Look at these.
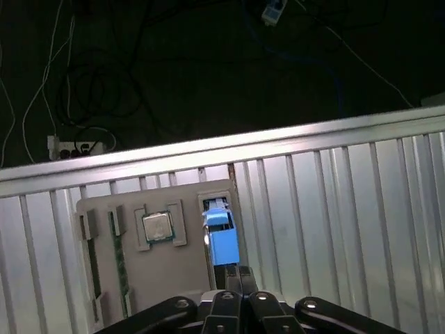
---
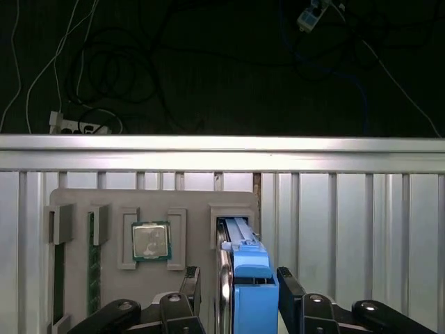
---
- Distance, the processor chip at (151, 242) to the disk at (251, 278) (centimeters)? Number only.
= 15.6
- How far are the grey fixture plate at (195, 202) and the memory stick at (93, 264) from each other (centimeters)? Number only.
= 11.0
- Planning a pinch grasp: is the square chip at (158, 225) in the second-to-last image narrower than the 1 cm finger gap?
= No
